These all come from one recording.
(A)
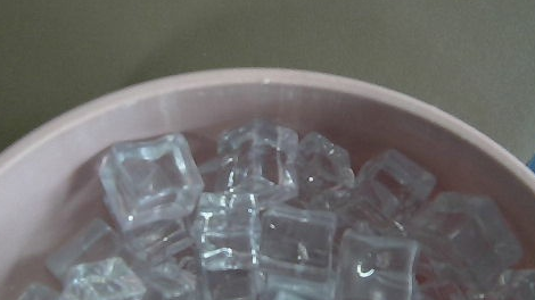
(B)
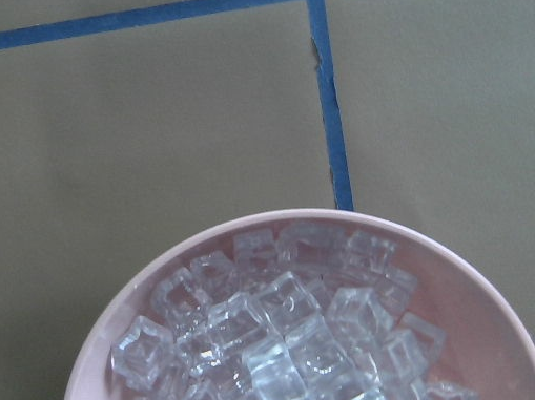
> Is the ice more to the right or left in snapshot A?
Left
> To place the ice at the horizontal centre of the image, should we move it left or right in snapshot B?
Right
